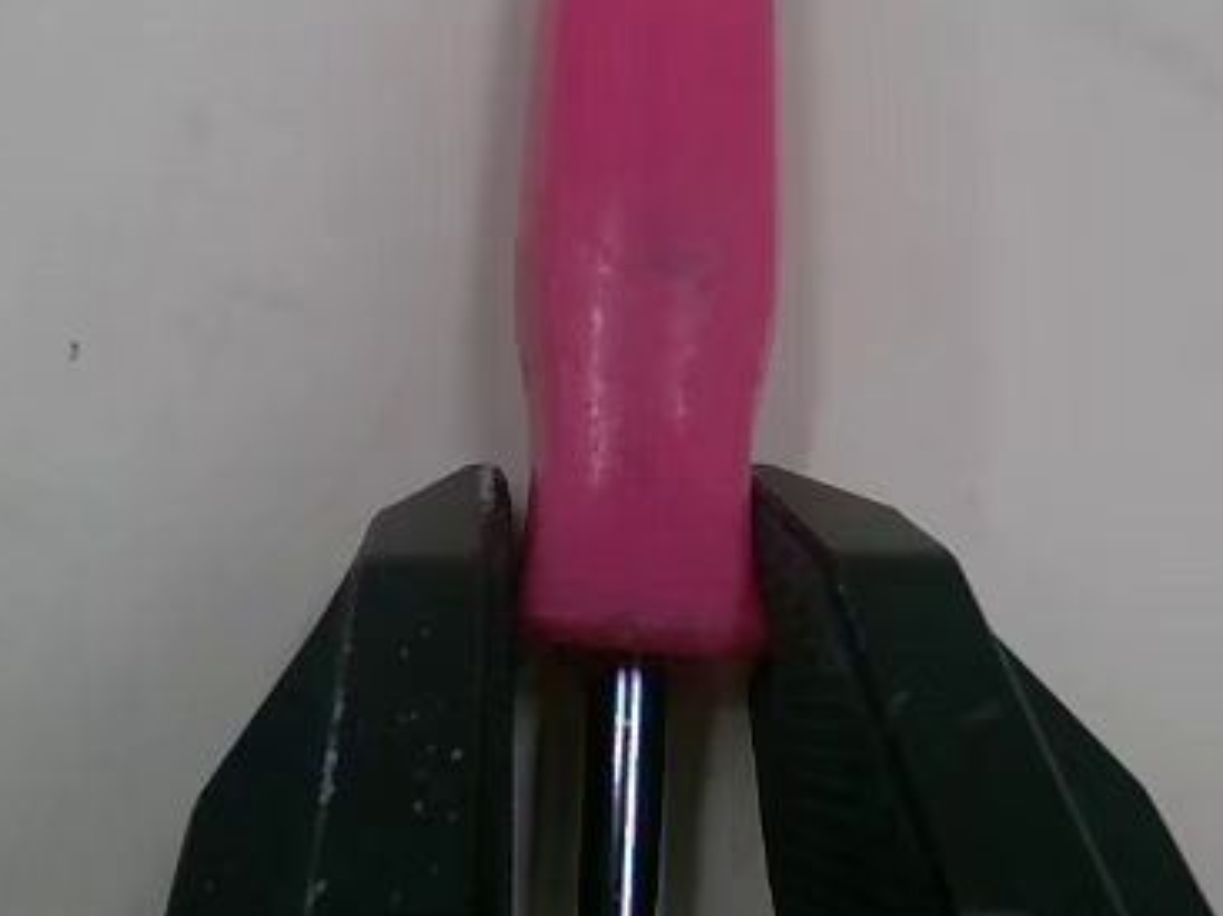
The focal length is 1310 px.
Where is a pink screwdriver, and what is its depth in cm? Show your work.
Position in the image: (649, 198)
Endpoints: (536, 459), (750, 459)
Apparent size = 750 - 536 = 214 px
Physical size ≈ 1.5 cm
Depth = focal length · physical size / apparent size = 1310 · 1.5 / 214 = 9.2 cm
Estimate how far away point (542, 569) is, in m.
0.09
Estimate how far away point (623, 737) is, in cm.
8.7
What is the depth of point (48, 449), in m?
0.10
